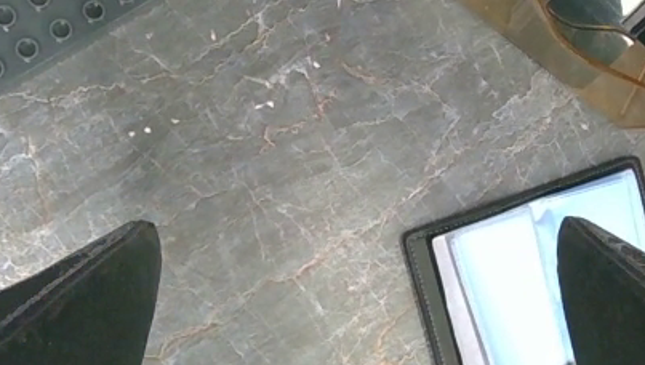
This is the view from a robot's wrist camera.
depth from camera for the surface at (135, 98)
Give it in millimeters. Digits only.
Answer: 333
Tell me how far into the scene the surface at (356, 192) sits, measured from the camera. Give it in millimeters. Digits only.
Answer: 363
Camera-to-surface at (183, 119) range? Give it in millimeters. Digits only.
Answer: 339
How far away does the surface at (360, 258) sit from the point where this was shot? Give it in millimeters. Digits only.
Answer: 364
I'd like the distance from the camera to the surface at (114, 39). Give it in millimeters. Digits only.
Answer: 330
Estimate how far from the lens the surface at (365, 114) is. Give it in millimeters. Digits only.
Answer: 364
From where this photo was taken, how far away is the surface at (394, 37)? Give it in millimeters. Digits only.
Answer: 367
